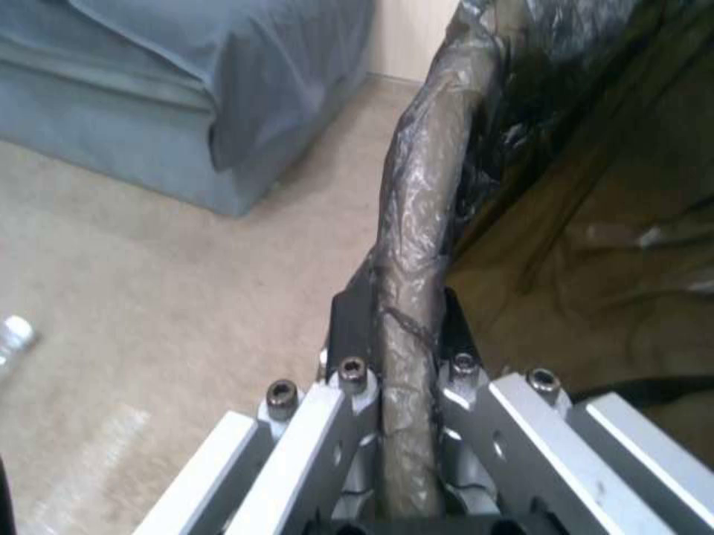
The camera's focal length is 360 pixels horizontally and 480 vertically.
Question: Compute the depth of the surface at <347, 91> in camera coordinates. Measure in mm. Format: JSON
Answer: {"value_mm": 1056}

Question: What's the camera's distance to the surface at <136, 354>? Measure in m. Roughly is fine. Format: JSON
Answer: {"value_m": 0.47}

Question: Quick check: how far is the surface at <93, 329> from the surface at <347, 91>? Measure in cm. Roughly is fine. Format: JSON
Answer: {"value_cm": 80}

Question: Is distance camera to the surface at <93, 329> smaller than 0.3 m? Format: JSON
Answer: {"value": false}

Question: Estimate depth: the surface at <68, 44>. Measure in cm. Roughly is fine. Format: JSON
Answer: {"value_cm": 58}

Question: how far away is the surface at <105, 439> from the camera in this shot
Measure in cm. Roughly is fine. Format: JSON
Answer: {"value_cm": 40}

